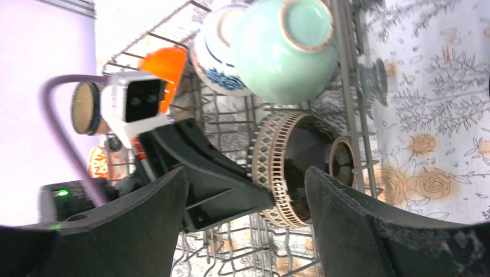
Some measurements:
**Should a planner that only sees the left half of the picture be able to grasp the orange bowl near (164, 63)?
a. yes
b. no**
a.

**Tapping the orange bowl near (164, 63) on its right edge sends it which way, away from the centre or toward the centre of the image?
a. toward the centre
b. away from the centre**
b.

